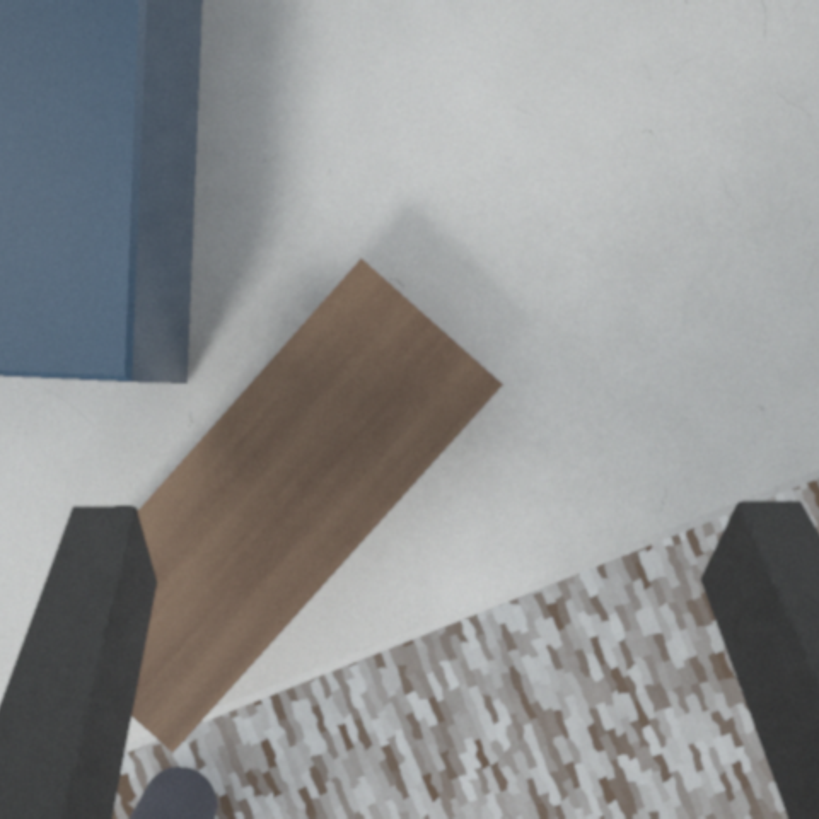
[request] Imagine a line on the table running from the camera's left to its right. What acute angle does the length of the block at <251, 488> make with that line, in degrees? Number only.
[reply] 48
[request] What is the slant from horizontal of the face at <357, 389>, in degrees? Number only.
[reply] 0
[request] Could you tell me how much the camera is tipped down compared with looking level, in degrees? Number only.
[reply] 87
